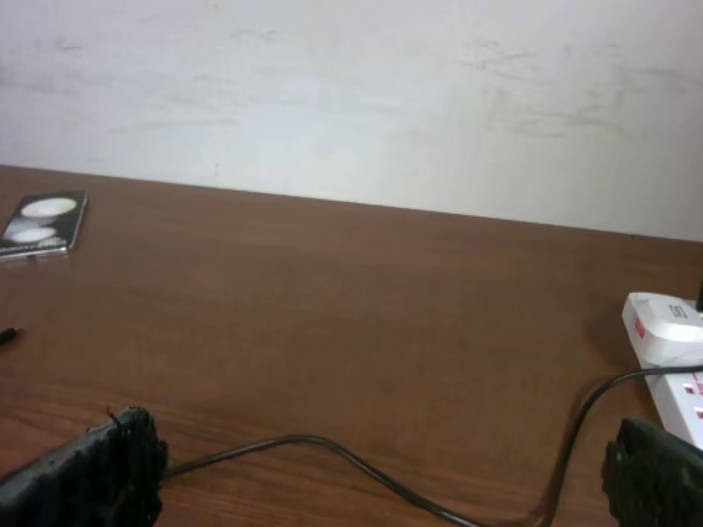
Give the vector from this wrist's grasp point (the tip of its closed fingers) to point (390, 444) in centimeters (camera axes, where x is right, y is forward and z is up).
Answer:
(1.8, 20.6, -8.0)

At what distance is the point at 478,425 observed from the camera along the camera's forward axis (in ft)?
1.022

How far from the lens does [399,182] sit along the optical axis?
614 millimetres

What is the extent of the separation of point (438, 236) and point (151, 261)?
31.4 cm

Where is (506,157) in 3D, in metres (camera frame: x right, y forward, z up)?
(0.189, 0.564, 0.129)

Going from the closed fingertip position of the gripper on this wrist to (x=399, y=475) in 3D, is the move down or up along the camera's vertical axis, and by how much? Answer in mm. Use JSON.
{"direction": "down", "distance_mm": 91}

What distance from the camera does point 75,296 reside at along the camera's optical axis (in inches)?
17.60

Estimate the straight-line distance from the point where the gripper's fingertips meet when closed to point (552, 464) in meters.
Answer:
0.240

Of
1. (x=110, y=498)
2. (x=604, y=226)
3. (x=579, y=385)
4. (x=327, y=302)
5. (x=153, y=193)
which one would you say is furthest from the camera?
(x=153, y=193)

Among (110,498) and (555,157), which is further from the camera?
(555,157)

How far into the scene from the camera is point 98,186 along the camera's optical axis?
2.235 feet

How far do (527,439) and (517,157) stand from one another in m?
0.367

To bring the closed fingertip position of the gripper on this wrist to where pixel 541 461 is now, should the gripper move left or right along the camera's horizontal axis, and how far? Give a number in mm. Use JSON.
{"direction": "right", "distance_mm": 110}

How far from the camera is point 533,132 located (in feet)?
1.780

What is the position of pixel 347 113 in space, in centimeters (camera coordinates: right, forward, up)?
(-0.3, 58.7, 18.5)

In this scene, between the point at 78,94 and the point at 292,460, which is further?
the point at 78,94

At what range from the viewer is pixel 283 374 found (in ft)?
1.175

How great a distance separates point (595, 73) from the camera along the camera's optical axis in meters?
0.497

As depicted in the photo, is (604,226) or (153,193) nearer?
(604,226)

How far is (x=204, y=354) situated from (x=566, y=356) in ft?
0.940

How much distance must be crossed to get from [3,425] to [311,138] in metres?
0.431

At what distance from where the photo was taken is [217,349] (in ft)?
1.255

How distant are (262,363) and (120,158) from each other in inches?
18.73

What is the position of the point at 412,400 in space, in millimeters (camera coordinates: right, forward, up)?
(43, 332, -96)

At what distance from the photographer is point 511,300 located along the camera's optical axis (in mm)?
442

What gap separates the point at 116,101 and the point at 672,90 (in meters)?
0.683

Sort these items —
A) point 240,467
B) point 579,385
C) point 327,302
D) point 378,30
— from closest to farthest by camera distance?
point 240,467
point 579,385
point 327,302
point 378,30
